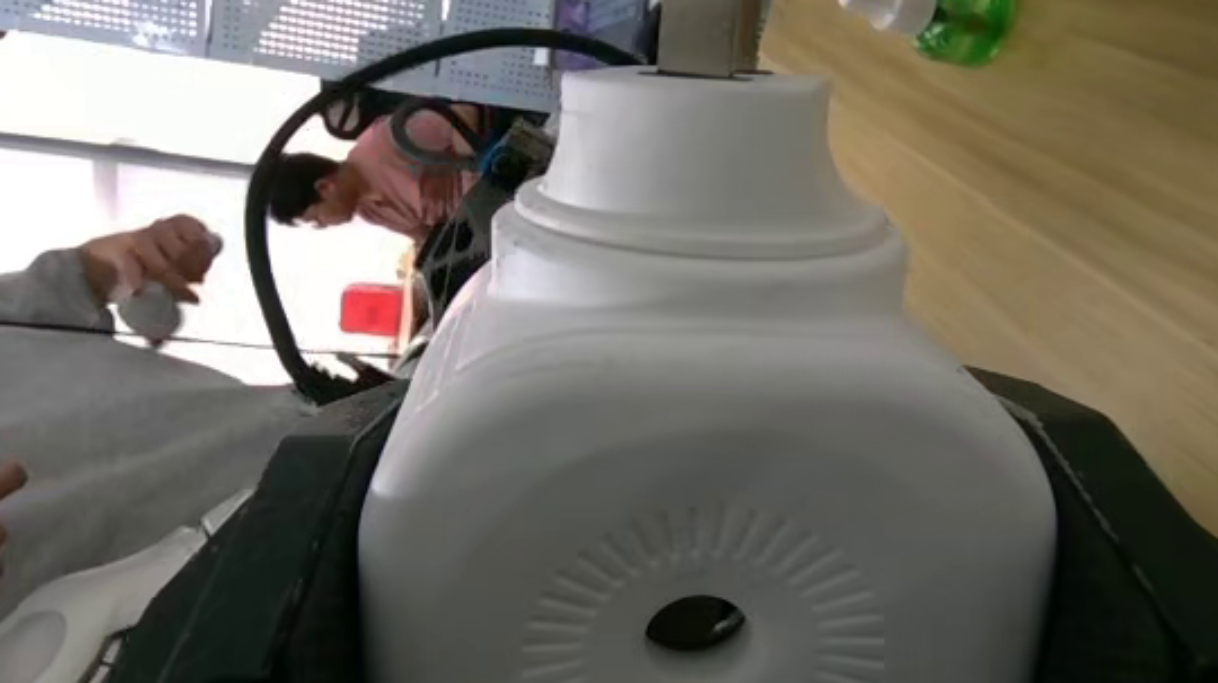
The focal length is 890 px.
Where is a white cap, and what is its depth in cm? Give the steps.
Position in the image: (898, 3)
Endpoints: (840, 4), (934, 4)
Apparent size = 934 - 840 = 94 px
Real size ≈ 4.3 cm
Depth = focal length * real size / apparent size = 890 * 4.3 / 94 = 40.7 cm
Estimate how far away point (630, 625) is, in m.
0.071
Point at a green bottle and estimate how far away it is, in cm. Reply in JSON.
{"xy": [959, 10], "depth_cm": 40.7}
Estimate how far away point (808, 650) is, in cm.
7.2
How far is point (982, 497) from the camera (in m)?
0.067
